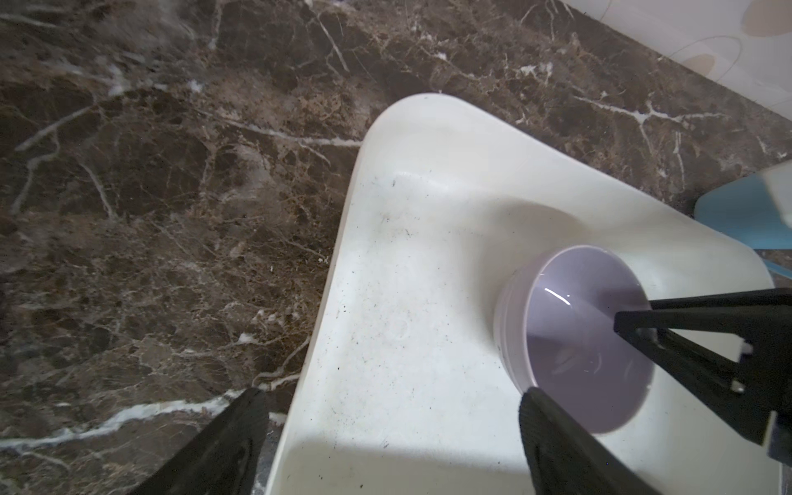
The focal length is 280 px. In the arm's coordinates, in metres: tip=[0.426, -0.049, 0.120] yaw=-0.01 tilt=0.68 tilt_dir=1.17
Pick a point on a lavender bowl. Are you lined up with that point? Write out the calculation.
Lavender bowl: pixel (562, 298)
Going straight down, the gripper lands at: (345, 347)
Offset right in the picture: about 0.177 m
Offset up in the picture: about 0.031 m
Picture right, in the arm's axes = (cos(yaw), sin(yaw)) = (cos(-0.01), sin(-0.01)) = (1.000, -0.010)
Picture up, in the arm's axes = (-sin(yaw), cos(yaw)) = (0.010, 1.000)
Move = offset right * picture right + offset up * picture up = 0.177 * (1.000, -0.010) + 0.031 * (0.010, 1.000) = (0.177, 0.029) m
New position = tip + move = (0.426, -0.049) + (0.177, 0.029) = (0.603, -0.020) m
Distance to move = sqrt(0.177^2 + 0.029^2) = 0.179 m
Lined up (within 0.02 m)? 0.179 >= 0.02, so no
